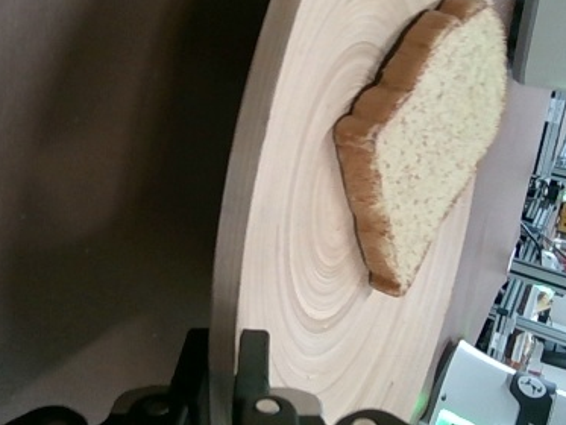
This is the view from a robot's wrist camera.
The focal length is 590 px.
The photo places the plate seen at (317, 96) at a depth of 21.6 centimeters.
The toast seen at (431, 144) sits 28.7 centimeters from the camera.
From the look of it, the spot at (91, 43) is 14.3 centimeters from the camera.
The vector from the toast seen at (431, 144) to the plate seen at (317, 96) has a length of 9.3 centimeters.
Measured from the camera, the closer of the spot at (191, 0) and the spot at (333, 26) is the spot at (191, 0).
Of the spot at (5, 12) and the spot at (99, 407), the one sitting further away is the spot at (99, 407).
Looking at the spot at (298, 81) and the spot at (345, 363), the one further back is the spot at (345, 363).
